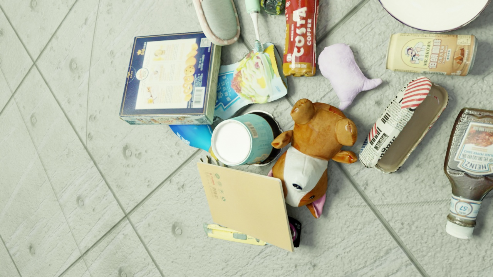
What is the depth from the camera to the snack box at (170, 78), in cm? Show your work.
Edges: (125, 79), (218, 79)
Real size parallel to the image plane ≈ 18.1 cm
Size in the image = 218 − 125 = 93 px
Focal length ≈ 350 px
Depth = focal length × real size / size in the image = 350 × 18.1 / 93 = 68.1 cm
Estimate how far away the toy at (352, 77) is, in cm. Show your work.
Edges: (325, 47), (358, 94)
Real size parallel to the image plane ≈ 9.7 cm
Size in the image = √((358 − 325)² + (94 − 47)²) = 57 px
Depth = focal length × real size / size in the image = 350 × 9.7 / 57 = 59.6 cm
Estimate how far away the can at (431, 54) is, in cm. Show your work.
Edges: (387, 52), (475, 55)
Real size parallel to the image plane ≈ 13.3 cm
Size in the image = √((475 − 387)² + (55 − 52)²) = 88 px
Depth = focal length × real size / size in the image = 350 × 13.3 / 88 = 52.9 cm
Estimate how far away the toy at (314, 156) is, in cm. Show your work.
Edges: (339, 109), (286, 202)
Real size parallel to the image plane ≈ 18.3 cm
Size in the image = √((339 − 286)² + (202 − 109)²) = 107 px
Depth = focal length × real size / size in the image = 350 × 18.3 / 107 = 59.9 cm
